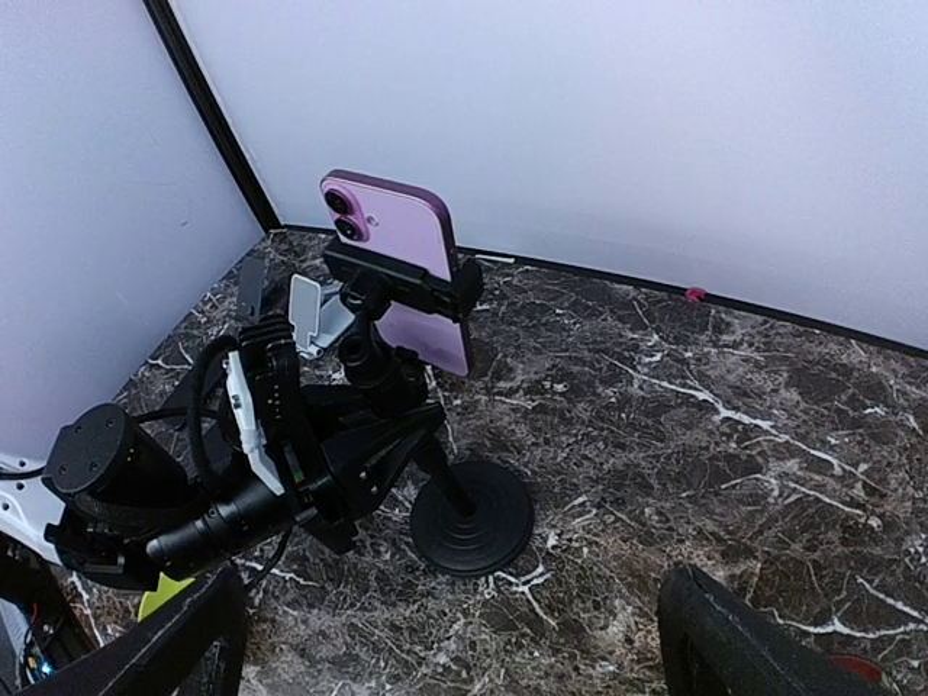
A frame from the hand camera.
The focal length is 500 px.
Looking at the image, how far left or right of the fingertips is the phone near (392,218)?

From here, 2.8 cm to the left.

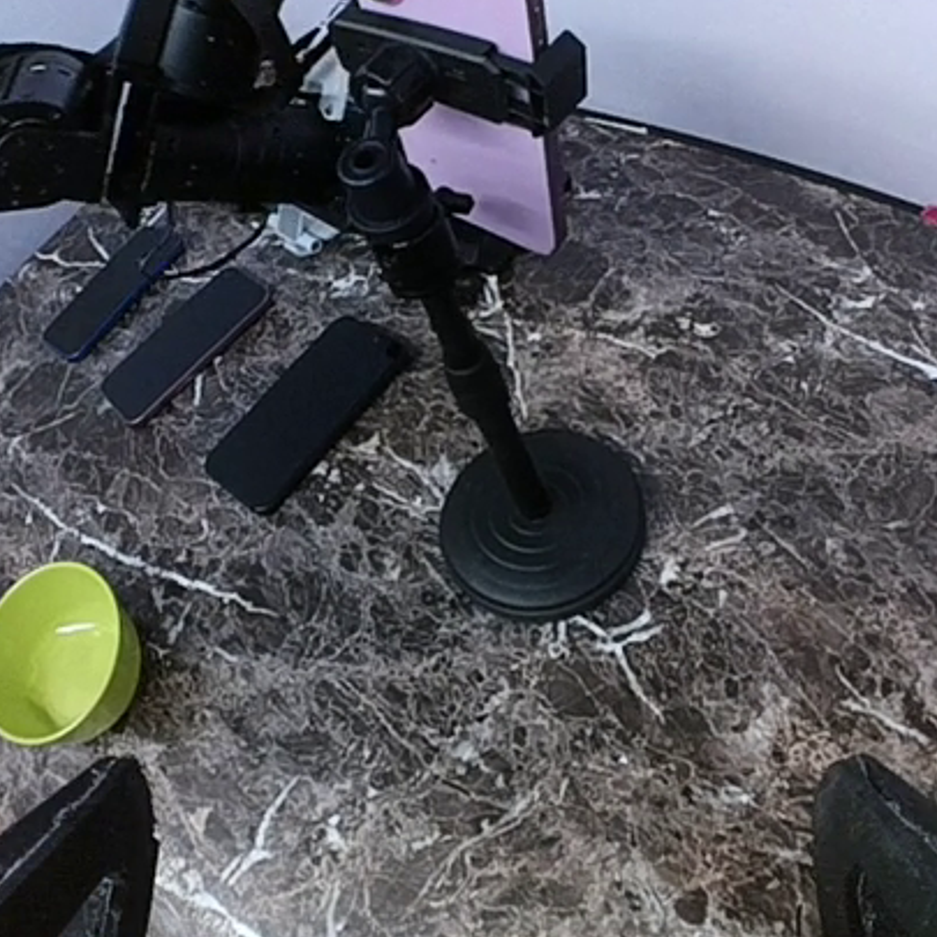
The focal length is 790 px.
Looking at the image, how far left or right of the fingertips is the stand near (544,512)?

From here, 3.2 cm to the right.

